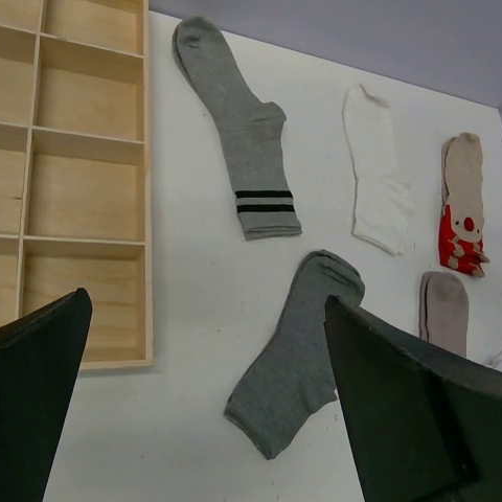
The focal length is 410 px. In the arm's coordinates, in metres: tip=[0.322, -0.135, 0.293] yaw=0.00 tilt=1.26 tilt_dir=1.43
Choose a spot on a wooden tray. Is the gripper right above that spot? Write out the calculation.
Wooden tray: at (20, 107)
Spot straight below the gripper: (110, 359)
Gap right in the picture ≈ -0.114 m
Gap up in the picture ≈ 0.255 m
Picture right, in the arm's axes = (cos(yaw), sin(yaw)) = (cos(0.00), sin(0.00)) = (1.000, 0.000)
Picture up, in the arm's axes = (-sin(yaw), cos(yaw)) = (0.000, 1.000)
Move = gap right × picture right + gap up × picture up = -0.114 × (1.000, 0.000) + 0.255 × (0.000, 1.000) = (-0.114, 0.255) m
Goal = tip + move = (0.322, -0.135) + (-0.114, 0.255) = (0.208, 0.120) m
Length of the move = √((-0.114)² + 0.255²) = 0.279 m
Lined up (within 0.02 m)? 0.279 ≥ 0.02, so no
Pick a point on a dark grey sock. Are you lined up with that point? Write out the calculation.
Dark grey sock: at (288, 384)
Spot straight below the gripper: (110, 359)
Gap right in the picture ≈ 0.202 m
Gap up in the picture ≈ -0.014 m
Picture right, in the arm's axes = (cos(yaw), sin(yaw)) = (cos(0.00), sin(0.00)) = (1.000, 0.000)
Picture up, in the arm's axes = (-sin(yaw), cos(yaw)) = (0.000, 1.000)
Move = gap right × picture right + gap up × picture up = 0.202 × (1.000, 0.000) + (-0.014) × (0.000, 1.000) = (0.202, -0.014) m
Goal = tip + move = (0.322, -0.135) + (0.202, -0.014) = (0.524, -0.149) m
Length of the move = √(0.202² + (-0.014)²) = 0.202 m
Lined up (within 0.02 m)? 0.202 ≥ 0.02, so no
